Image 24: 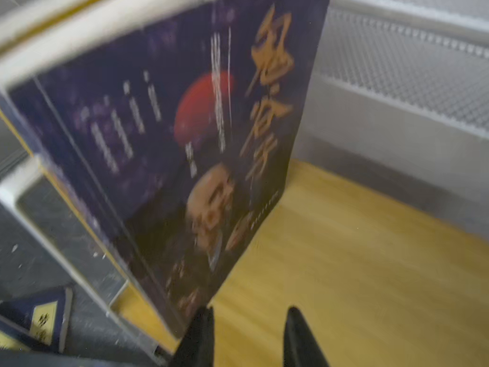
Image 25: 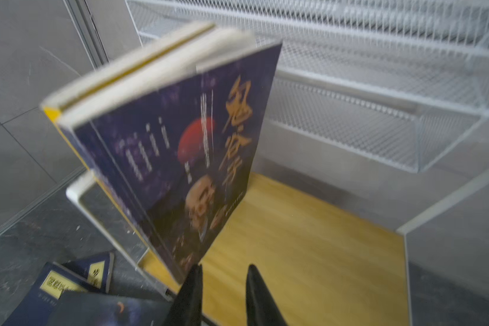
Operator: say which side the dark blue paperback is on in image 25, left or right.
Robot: Left.
